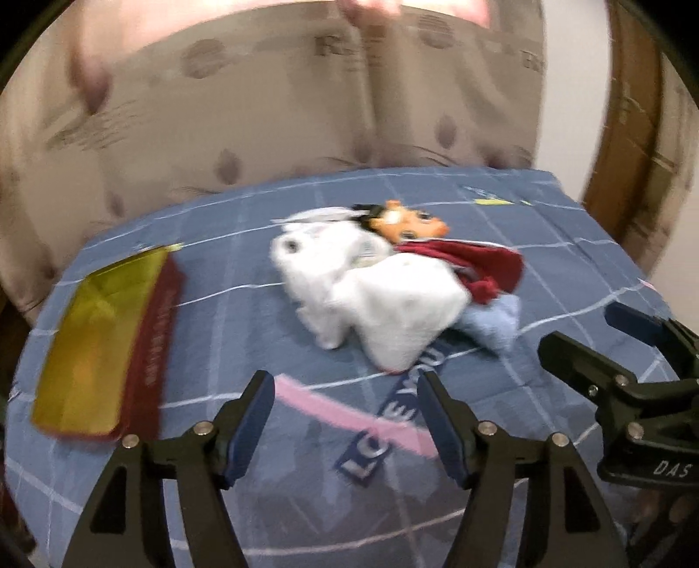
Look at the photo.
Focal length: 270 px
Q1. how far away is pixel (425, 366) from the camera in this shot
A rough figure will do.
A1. 20 cm

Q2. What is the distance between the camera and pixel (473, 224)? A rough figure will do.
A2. 34 cm

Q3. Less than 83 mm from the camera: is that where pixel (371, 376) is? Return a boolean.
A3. False

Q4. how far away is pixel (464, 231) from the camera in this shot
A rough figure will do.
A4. 33 cm

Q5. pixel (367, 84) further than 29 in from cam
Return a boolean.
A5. False

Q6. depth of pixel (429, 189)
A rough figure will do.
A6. 42 cm

